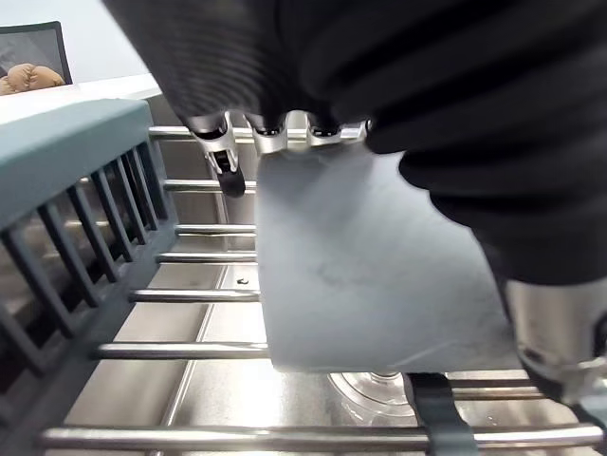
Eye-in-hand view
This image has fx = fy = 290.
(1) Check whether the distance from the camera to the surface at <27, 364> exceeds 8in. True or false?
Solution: false
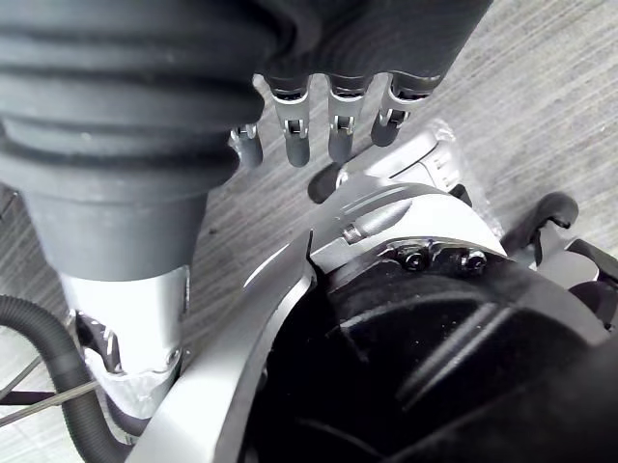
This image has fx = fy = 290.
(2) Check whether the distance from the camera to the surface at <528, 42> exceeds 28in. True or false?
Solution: false
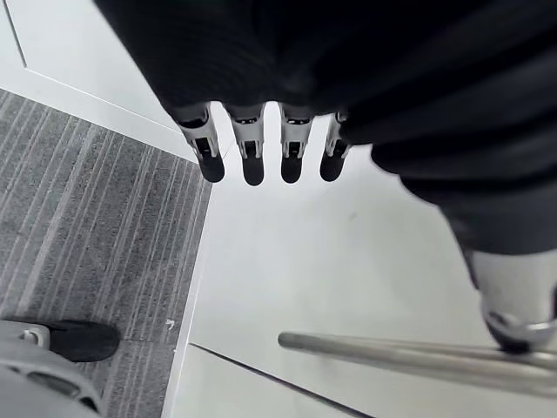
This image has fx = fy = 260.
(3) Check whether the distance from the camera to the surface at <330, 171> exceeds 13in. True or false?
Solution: false
